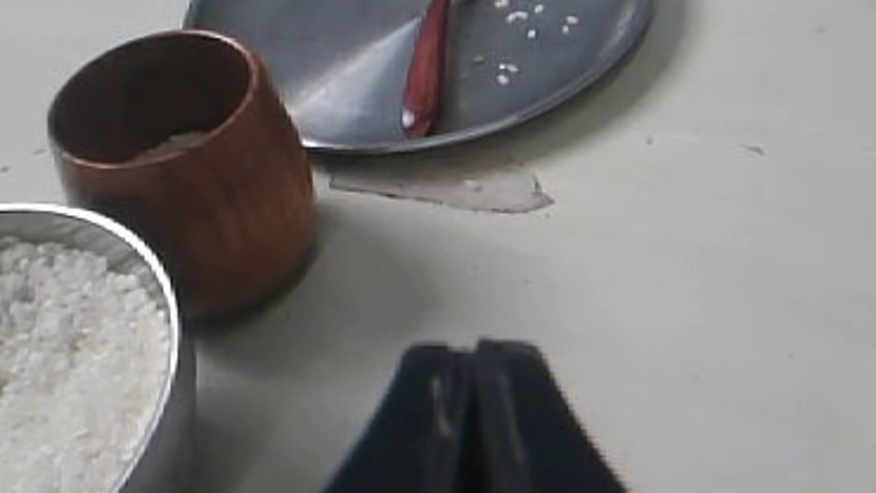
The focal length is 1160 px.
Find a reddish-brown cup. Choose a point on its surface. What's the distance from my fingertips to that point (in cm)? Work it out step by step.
Where the fingertips would meet: pixel (476, 425), depth ≈ 12.0 cm
Reddish-brown cup: pixel (183, 150), depth ≈ 32.9 cm
Ahead = object depth − fingertip depth = 32.9 − 12.0 = 20.9 cm
Right of the fingertips ≈ -8.4 cm
Down from the fingertips ≈ -2.2 cm
Total distance = √(ahead² + right² + down²) = √(20.9² + (-8.4)² + (-2.2)²) = 22.6 cm
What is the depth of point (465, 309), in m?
0.37
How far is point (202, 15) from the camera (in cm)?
49.2
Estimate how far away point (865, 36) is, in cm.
44.3
